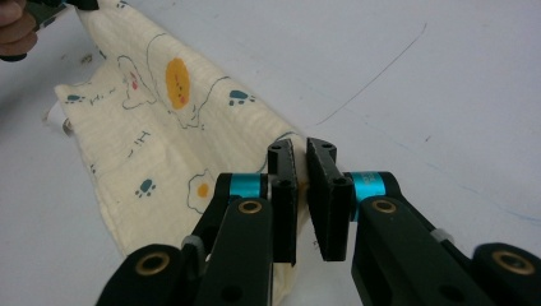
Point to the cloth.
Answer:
(301, 191)

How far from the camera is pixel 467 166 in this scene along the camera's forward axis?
5.69 inches

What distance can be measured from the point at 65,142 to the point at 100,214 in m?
0.107

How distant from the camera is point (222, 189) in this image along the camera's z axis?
0.081 meters

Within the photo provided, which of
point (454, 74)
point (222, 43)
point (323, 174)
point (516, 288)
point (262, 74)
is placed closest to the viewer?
point (516, 288)

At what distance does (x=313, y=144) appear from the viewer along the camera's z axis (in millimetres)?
98

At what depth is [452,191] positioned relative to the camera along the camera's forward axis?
0.141m

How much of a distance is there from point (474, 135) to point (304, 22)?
0.165 m

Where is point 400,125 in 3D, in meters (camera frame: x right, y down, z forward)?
(0.079, -0.016, 0.168)

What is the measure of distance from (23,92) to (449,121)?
1.487 feet

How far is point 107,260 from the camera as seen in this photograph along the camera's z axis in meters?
0.181

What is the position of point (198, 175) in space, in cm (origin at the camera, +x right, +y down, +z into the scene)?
(-4.9, 1.6, 19.1)

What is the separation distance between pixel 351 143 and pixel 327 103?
3.7 cm

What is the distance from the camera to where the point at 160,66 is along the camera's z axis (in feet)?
0.723

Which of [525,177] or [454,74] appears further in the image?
[454,74]

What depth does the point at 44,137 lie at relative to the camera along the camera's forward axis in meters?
0.279

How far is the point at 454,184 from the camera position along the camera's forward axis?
14.2 cm

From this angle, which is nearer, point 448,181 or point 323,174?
point 323,174
